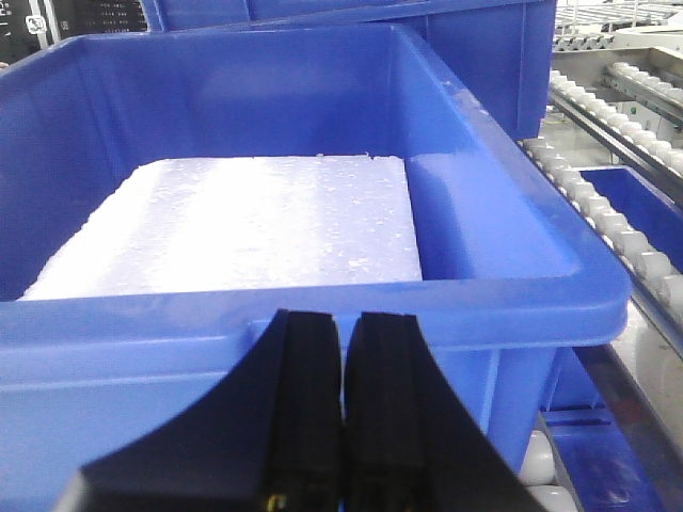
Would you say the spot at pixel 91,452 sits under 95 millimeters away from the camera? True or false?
false
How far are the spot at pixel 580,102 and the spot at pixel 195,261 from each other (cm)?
74.2 centimeters
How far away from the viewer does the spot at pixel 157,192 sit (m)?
0.452 meters
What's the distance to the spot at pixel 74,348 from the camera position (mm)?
146 millimeters
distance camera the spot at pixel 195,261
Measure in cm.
35.0 centimeters
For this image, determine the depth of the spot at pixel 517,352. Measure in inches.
7.0 inches
